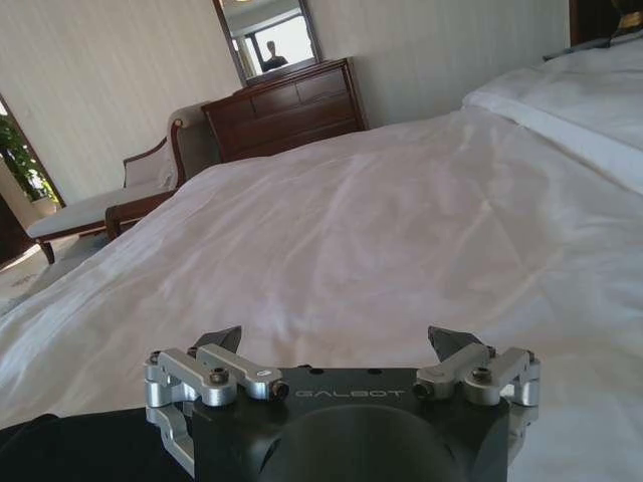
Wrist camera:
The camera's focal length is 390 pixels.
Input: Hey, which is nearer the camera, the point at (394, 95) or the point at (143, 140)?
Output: The point at (394, 95)
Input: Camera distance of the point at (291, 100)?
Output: ~2.87 m
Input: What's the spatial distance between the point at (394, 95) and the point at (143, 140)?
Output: ~2.34 m
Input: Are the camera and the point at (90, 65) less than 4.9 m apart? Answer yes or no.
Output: Yes
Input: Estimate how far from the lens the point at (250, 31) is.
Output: ~3.12 m
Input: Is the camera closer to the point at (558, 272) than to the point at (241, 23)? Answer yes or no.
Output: Yes
